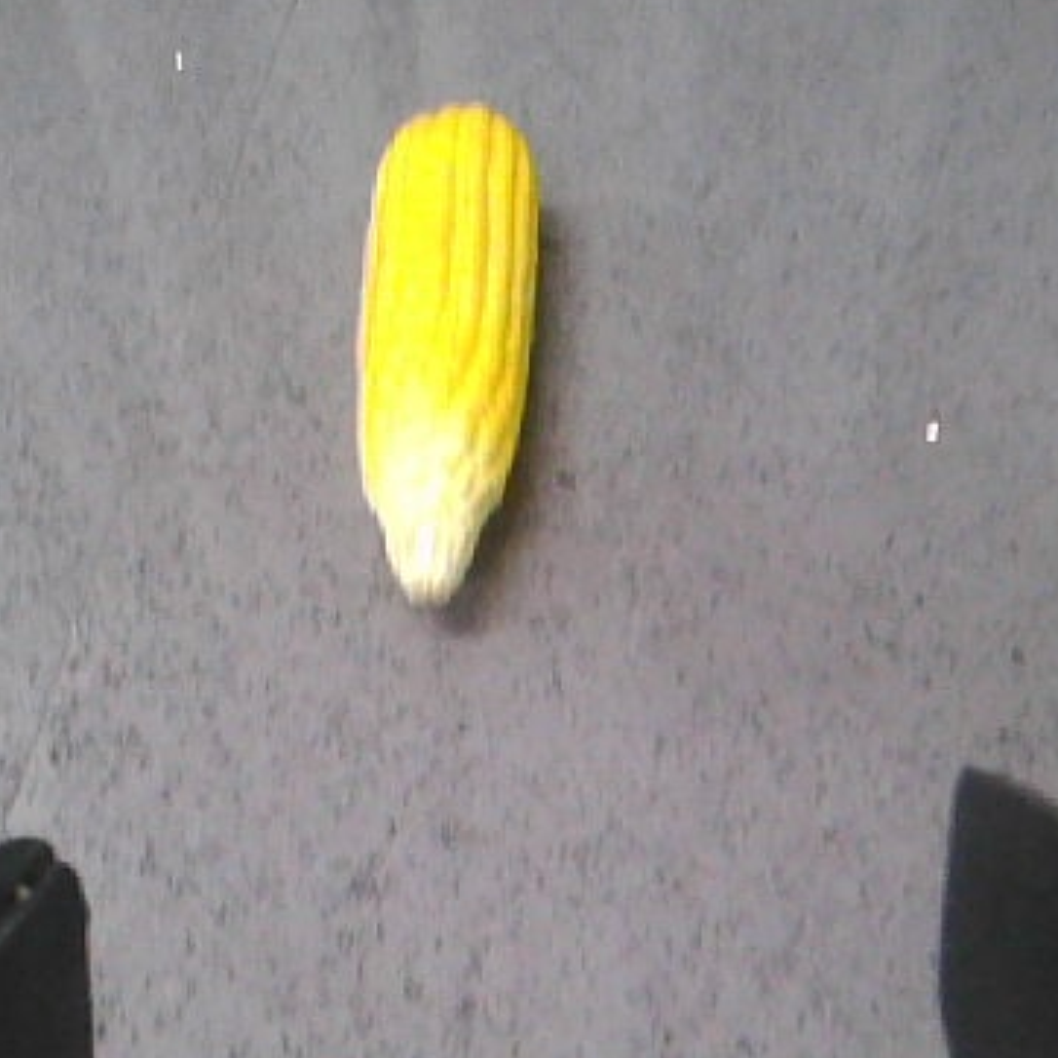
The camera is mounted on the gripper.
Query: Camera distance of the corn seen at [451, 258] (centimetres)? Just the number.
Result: 40
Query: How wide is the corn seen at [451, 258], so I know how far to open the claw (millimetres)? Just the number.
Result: 46
